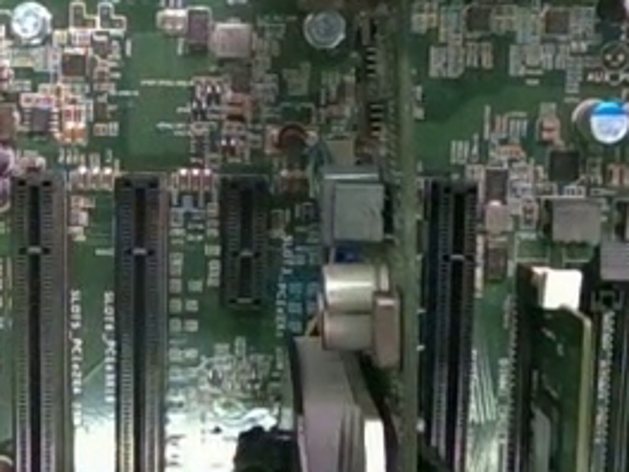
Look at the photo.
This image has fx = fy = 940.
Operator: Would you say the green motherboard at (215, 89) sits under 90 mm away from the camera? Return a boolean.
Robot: False
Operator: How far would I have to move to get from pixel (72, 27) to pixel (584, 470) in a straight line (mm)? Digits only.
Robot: 133
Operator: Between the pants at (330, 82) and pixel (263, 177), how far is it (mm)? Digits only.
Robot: Not in view.
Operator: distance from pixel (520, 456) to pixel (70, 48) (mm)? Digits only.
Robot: 123
